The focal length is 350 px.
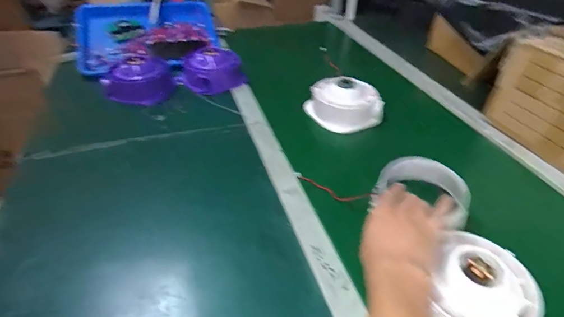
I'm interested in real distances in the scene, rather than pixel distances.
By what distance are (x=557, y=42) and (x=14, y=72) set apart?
1951 mm

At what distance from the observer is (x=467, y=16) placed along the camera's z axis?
2.372 feet

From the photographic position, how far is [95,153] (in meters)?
0.636

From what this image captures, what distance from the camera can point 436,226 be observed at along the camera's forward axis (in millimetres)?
402

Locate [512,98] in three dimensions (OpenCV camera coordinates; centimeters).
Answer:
(41.6, -10.9, 62.9)

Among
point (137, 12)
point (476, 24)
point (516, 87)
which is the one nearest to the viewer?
point (516, 87)

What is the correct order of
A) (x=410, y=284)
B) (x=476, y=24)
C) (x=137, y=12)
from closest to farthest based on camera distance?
1. (x=410, y=284)
2. (x=476, y=24)
3. (x=137, y=12)

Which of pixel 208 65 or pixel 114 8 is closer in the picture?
pixel 208 65

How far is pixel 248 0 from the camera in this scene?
1634 millimetres

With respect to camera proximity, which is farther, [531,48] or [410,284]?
[531,48]

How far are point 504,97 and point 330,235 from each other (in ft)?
1.579

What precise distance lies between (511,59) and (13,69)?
1897 mm

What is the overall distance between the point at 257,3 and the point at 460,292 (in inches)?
64.63

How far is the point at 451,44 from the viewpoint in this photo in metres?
1.024

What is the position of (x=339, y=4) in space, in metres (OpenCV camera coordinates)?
(0.190, -0.511, 1.155)

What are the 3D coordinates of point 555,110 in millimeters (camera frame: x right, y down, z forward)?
(450, -79, 573)

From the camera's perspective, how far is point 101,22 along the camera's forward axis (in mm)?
1240

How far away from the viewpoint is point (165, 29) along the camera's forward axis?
100.9 cm

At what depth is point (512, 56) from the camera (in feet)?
2.016

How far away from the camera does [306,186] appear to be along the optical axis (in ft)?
2.690

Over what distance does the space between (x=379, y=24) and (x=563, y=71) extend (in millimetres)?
838

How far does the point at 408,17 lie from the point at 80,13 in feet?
4.324

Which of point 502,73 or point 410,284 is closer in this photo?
point 410,284
